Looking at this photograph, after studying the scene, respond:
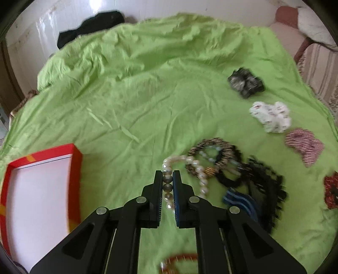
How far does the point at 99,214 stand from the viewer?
6.0 cm

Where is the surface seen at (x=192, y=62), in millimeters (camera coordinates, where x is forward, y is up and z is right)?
(310, 217, 68)

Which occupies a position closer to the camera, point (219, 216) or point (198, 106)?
point (219, 216)

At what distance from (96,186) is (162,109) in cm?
17.0

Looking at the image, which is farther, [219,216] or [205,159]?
[205,159]

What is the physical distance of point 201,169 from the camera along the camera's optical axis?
0.151 metres

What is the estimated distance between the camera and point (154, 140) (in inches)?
7.56

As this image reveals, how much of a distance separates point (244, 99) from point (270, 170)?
0.201 meters

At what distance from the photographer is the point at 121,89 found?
0.948 feet

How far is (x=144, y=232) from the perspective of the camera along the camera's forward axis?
0.375ft

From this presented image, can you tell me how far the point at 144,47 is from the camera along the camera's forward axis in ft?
0.976

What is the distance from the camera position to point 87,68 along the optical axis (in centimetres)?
30.3

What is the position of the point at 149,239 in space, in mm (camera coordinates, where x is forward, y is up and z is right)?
(110, -106, -19)

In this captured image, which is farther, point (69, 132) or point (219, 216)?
point (69, 132)

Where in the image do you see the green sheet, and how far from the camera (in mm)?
(137,95), 266 mm

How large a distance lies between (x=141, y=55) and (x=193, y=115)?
24.3cm

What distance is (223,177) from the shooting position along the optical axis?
0.141 metres

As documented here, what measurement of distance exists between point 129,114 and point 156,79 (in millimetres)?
125

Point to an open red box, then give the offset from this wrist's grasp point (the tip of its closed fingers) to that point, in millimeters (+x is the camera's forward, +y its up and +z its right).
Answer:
[77,160], offset (31, 5, -137)
